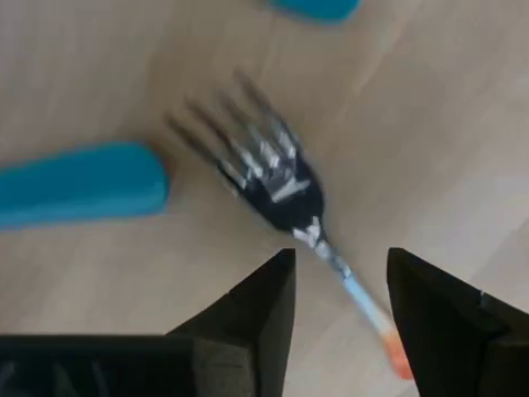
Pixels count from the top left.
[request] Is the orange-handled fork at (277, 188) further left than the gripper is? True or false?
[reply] True.
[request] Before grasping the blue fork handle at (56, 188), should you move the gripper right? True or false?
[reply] False.
